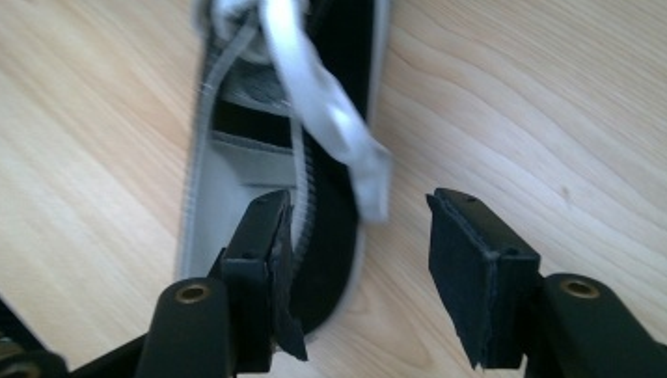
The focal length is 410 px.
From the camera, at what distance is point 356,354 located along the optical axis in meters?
0.184

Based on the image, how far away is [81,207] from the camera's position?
209mm

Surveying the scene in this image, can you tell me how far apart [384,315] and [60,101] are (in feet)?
0.684

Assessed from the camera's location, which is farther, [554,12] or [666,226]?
[554,12]

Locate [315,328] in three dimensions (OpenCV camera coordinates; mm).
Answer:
(-7, 53, 152)

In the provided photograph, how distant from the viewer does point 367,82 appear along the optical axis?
0.175 m

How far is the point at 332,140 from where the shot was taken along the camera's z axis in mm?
135

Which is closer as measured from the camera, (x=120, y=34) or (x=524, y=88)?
(x=524, y=88)

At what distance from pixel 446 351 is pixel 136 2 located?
24.8 centimetres

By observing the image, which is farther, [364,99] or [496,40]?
[496,40]

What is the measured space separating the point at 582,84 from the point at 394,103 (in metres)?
0.093

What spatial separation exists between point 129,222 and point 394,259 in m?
0.134

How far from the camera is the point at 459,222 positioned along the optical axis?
0.085 m

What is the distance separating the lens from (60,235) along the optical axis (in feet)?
0.678

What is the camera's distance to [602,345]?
56 mm

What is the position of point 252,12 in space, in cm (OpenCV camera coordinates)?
(-2.5, -5.4, 12.2)

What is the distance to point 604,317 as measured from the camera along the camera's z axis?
0.202ft

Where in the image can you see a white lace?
(326, 108)
